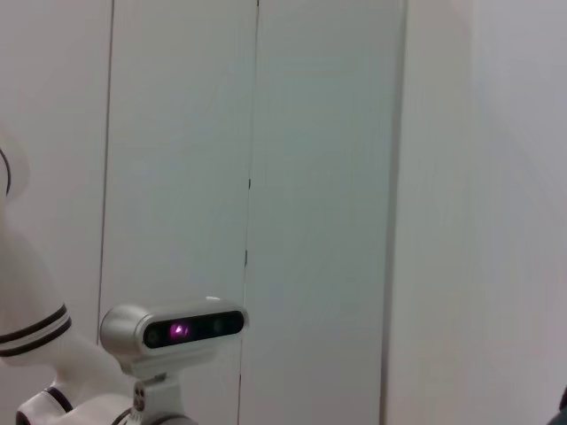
> For the spot at pixel (487, 251) and the spot at pixel (348, 193), which is farther from the camera?
the spot at pixel (348, 193)
> Find the distance between the spot at pixel (195, 42) and the camera. Use meters.
1.34 m
> Find the depth of the spot at pixel (190, 19). Use meters.
1.33 m
> How far away from the viewer does the spot at pixel (260, 150) sit, in meters?
1.36 m
> So how far away from us is the spot at pixel (55, 207) in this picture, in meters?
1.36 m
> I'd like to know the distance between the spot at pixel (487, 251) and the spot at pixel (55, 207). Use meters.
1.04 m
> Report the depth value at the spot at pixel (239, 276). Use meters.
1.38 m
> I'm wondering how far the spot at pixel (195, 42) is from the spot at pixel (348, 193). Use meters.
0.54 m
